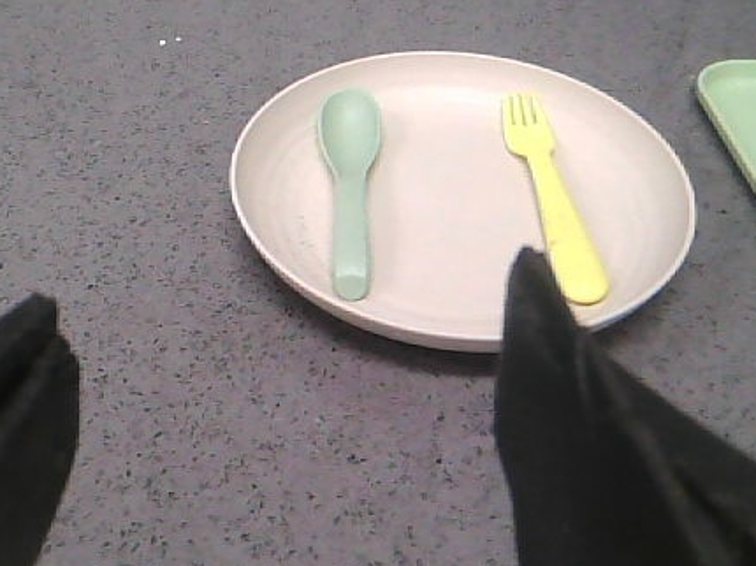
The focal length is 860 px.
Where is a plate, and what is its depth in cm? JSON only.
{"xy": [450, 199], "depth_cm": 45.4}
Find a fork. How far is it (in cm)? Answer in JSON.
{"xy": [579, 271], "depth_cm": 39.5}
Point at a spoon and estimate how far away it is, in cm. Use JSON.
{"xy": [348, 116], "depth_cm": 48.0}
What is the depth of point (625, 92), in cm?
53.5
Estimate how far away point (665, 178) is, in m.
0.43
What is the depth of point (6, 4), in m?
0.64
